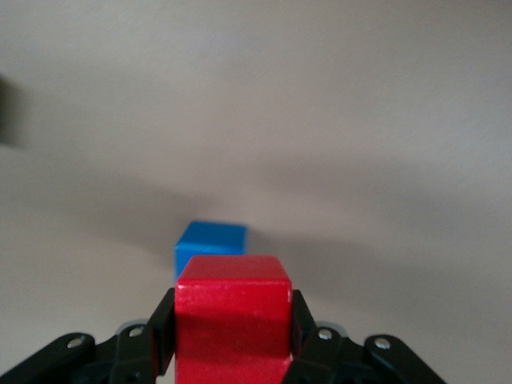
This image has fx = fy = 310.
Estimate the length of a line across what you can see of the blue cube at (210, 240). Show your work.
True size ≈ 6.6 cm
Opposite edges: (173, 255), (246, 227)
Size in pixels = √((246 - 173)² + (255 - 227)²) = 78 px
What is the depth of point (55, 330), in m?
0.309
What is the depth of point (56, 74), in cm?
24.0
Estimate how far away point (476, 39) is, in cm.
22.3
